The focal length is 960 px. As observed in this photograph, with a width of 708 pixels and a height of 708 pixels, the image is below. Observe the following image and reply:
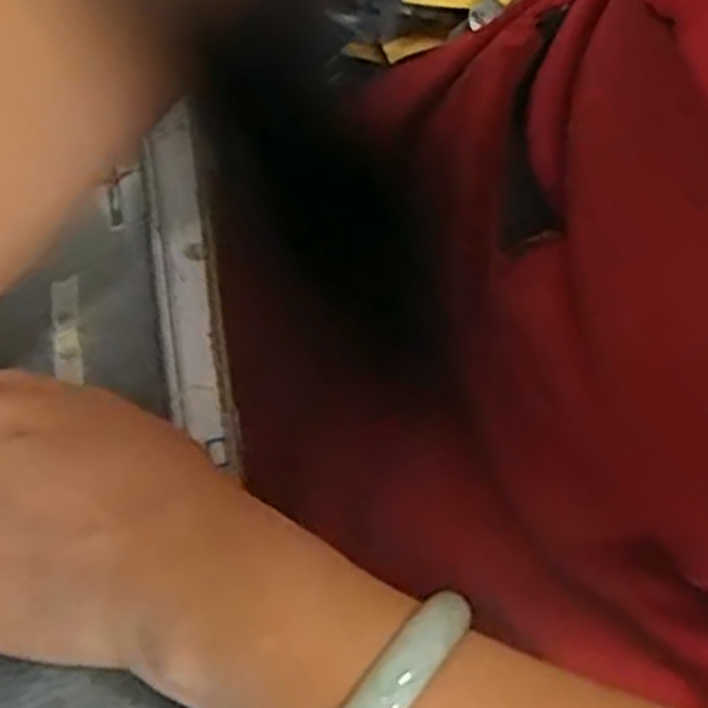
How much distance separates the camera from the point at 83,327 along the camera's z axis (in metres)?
0.35

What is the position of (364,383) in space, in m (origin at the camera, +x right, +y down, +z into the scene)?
(0.005, 0.013, 0.473)

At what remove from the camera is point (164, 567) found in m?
0.26

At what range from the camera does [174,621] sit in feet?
0.86

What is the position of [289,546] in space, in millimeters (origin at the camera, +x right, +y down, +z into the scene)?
(-18, 53, 269)

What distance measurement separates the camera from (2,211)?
26.6cm

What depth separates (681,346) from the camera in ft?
1.04

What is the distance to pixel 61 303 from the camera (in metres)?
0.36

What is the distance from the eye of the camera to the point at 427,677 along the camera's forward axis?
245 millimetres

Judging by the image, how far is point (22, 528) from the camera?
0.27m

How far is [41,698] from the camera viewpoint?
0.29 metres
